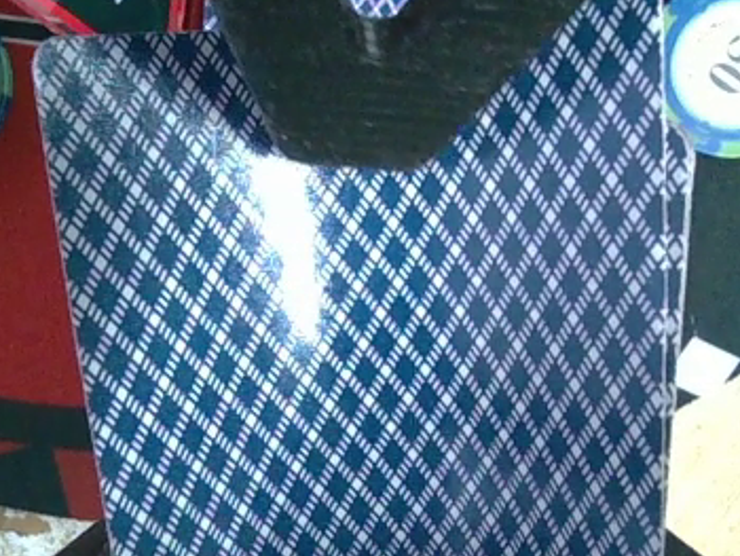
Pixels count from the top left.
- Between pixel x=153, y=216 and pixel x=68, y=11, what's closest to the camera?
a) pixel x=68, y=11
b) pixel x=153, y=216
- b)
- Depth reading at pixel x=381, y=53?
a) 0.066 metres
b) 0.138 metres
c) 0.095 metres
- a)
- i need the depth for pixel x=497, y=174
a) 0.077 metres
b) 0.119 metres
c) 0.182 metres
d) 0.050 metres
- a)
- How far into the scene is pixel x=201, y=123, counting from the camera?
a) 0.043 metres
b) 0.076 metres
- b)
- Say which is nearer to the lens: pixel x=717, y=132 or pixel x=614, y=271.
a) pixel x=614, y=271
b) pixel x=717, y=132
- a)
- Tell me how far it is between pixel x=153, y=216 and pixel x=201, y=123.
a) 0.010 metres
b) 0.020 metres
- a)
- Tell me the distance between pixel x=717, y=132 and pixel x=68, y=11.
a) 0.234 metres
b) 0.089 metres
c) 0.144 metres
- c)
